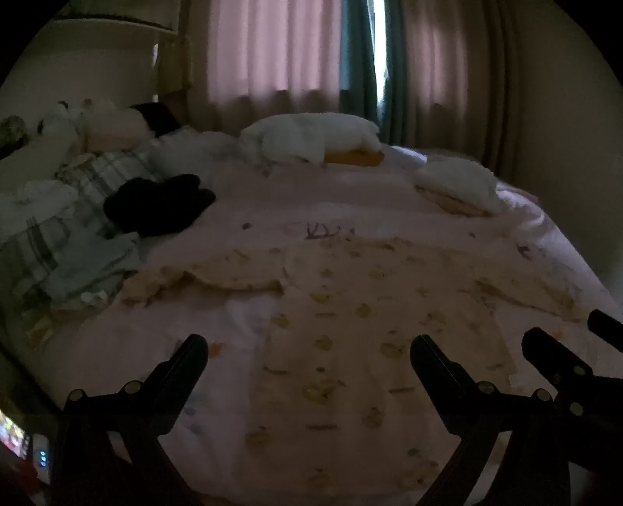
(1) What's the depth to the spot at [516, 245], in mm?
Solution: About 514 mm from the camera.
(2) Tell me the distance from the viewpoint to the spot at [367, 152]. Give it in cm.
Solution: Estimated at 83.7 cm.
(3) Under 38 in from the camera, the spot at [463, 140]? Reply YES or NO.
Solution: NO.
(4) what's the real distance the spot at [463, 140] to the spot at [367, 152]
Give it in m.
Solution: Looks like 0.996 m.
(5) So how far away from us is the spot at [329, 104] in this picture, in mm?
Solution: Close to 1263 mm.
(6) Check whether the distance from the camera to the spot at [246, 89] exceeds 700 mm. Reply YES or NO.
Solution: YES.
